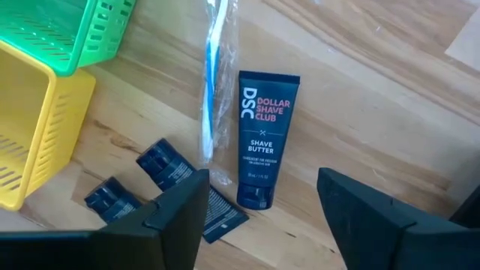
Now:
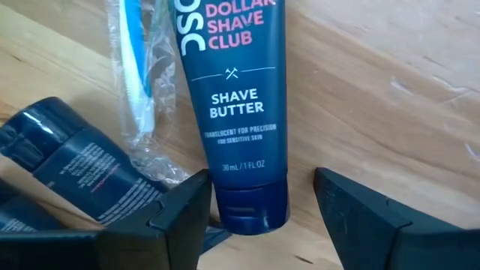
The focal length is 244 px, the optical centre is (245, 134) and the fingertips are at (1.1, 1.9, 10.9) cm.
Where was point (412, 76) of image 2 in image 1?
[344, 134]
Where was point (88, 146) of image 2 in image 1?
[181, 164]
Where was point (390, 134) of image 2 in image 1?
[335, 163]
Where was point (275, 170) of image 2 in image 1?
[271, 181]
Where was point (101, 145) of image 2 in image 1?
[186, 164]
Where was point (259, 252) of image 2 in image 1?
[265, 230]
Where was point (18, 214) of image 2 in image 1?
[128, 201]
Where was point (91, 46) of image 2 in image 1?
[182, 111]
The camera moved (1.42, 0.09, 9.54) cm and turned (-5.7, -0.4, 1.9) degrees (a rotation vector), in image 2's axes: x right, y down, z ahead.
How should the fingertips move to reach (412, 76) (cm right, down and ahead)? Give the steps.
In image 1: (344, 134)
Lens distortion: small
With the camera's turn undone = (344, 134) rotated by (5.7, 0.4, -1.9) degrees = (346, 106)
Disparity in x = 346 − 412 = -66 px
Pixels from centre = 346 − 245 = 101 px
Depth = (focal length × move right − pixels from centre × move ahead) / disparity = (244 × 1.42 − 101 × 9.54) / (-66) = (346.48 − 963.54) / (-66) = -617.06 / (-66) = 9.3 cm
Right of the camera = (x − centre x) × depth / focal length = (412 − 245) × 9.3 / 244 = 6.4 cm
Down from the camera = (y − centre y) × depth / focal length = (76 − 134) × 9.3 / 244 = -2.2 cm
Offset = (right, down, depth) − fingertips = (6.4, -2.2, 9.3) − (1.1, 1.9, 10.9) = (5.3, -4.1, -1.6) cm
Between the fingers? no
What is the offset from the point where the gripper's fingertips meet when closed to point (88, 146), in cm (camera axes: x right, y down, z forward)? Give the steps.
In image 1: (181, 164)
Lens distortion: small
With the camera's turn undone = (181, 164) rotated by (5.7, 0.4, -1.9) degrees = (184, 142)
Disparity in x = 184 − 88 = 96 px
Pixels from centre = 184 − 245 = -61 px
Depth = (focal length × move right − pixels from centre × move ahead) / disparity = (244 × 1.42 − (-61) × 9.54) / 96 = (346.48 − (-581.94)) / 96 = 928.42 / 96 = 9.7 cm
Right of the camera = (x − centre x) × depth / focal length = (88 − 245) × 9.7 / 244 = -6.2 cm
Down from the camera = (y − centre y) × depth / focal length = (146 − 134) × 9.7 / 244 = 0.5 cm
Offset = (right, down, depth) − fingertips = (-6.2, 0.5, 9.7) − (1.1, 1.9, 10.9) = (-7.3, -1.4, -1.2) cm
Between the fingers? no
